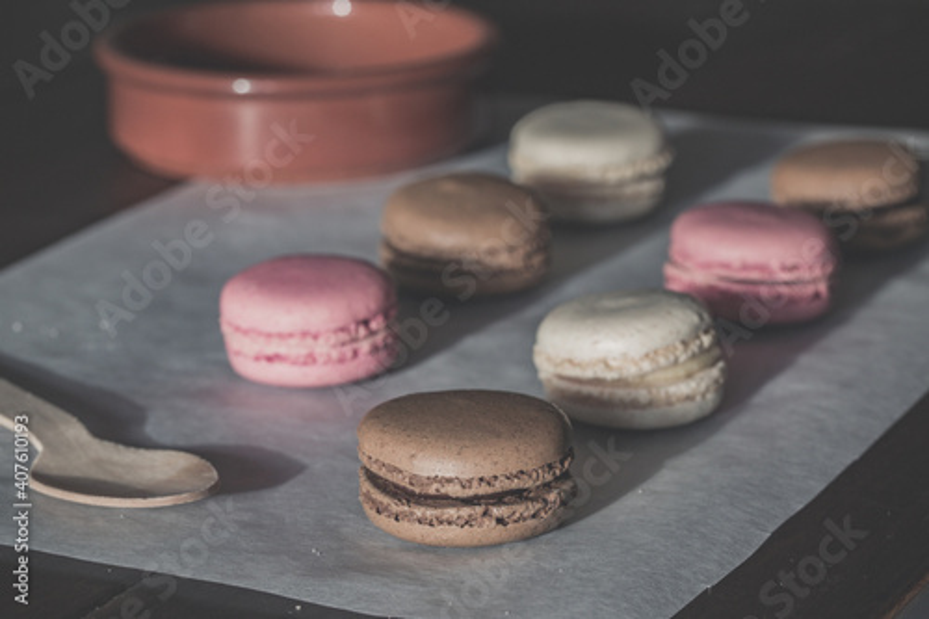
What's the range from the camera to the macaron seen at (465, 467) (cm)? Just the number.
Answer: 50.1
camera to the macaron shell seen at (465, 434) distance pls
In cm, please. Just the number.
Answer: 50.6
So which is further, the macaron filling seen at (467, 506) or the spot at pixel (536, 134)?
Answer: spot at pixel (536, 134)
Distance, the spot at pixel (536, 134) to the macaron shell seen at (465, 434) (cm)? Just the number.
Answer: 21.4
How far does the cream macaron seen at (630, 359) lie from the point of view of this shot (cm)? Just the number.
Answer: 56.1
Quick one: depth of the pink macaron seen at (309, 320) (cm)? Just the number.
Answer: 58.1
What's the depth of the spot at pixel (58, 229) in this frame (cm)? Just the number.
Answer: 68.6
